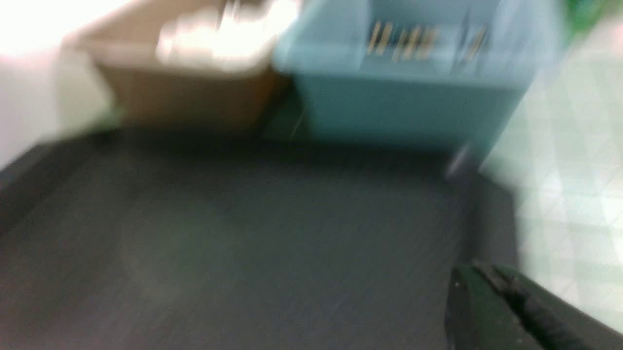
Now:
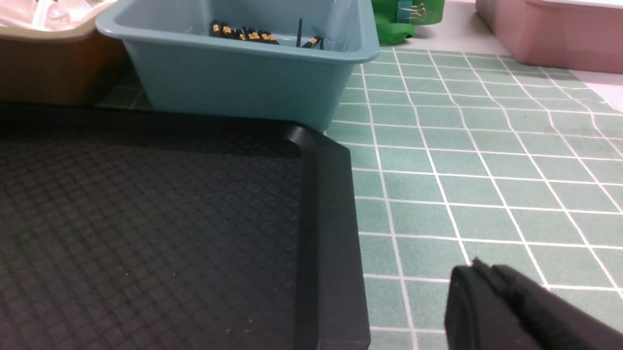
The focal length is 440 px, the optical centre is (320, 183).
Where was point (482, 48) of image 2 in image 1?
out of view
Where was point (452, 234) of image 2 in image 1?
out of view
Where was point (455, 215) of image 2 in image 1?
out of view
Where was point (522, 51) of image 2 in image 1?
out of view
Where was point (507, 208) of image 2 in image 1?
out of view
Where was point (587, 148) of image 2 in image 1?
out of view
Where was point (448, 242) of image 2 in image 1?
out of view
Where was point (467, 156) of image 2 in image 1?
out of view
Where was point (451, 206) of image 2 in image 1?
out of view
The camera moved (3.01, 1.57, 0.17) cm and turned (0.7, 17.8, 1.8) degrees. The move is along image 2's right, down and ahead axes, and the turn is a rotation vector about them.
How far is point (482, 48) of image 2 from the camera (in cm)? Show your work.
Same point in image 1: out of view, so can't triangulate
Estimated depth ≈ 62.5 cm
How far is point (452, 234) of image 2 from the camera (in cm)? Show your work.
Same point in image 1: out of view, so can't triangulate
Estimated depth ≈ 31.9 cm
